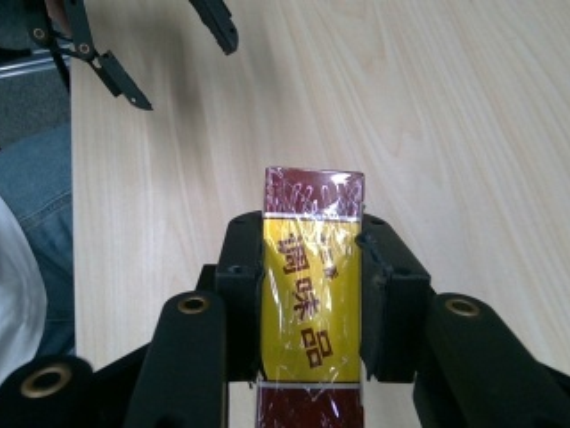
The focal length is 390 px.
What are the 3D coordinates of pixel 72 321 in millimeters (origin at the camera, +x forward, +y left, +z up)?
(367, 208, -105)

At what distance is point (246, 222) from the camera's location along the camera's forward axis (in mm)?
102

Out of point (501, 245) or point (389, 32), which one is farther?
point (389, 32)

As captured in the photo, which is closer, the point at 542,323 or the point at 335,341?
the point at 335,341

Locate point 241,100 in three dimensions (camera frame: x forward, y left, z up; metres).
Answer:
(0.305, 0.035, 0.089)

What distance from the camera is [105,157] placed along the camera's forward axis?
0.951ft

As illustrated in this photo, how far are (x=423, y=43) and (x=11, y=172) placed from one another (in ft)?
1.341

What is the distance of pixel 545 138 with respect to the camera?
0.282m

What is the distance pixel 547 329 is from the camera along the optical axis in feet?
0.776

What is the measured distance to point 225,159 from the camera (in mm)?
286

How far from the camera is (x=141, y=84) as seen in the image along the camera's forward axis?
31.5 centimetres

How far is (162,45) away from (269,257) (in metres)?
0.303

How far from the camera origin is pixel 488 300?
24.3 cm

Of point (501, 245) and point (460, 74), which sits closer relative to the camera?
point (501, 245)

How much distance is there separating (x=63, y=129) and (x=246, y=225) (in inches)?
14.97

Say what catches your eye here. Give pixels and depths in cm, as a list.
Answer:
- yellow-and-maroon packet (312, 295): 8.9 cm

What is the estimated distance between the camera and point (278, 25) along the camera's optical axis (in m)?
0.332
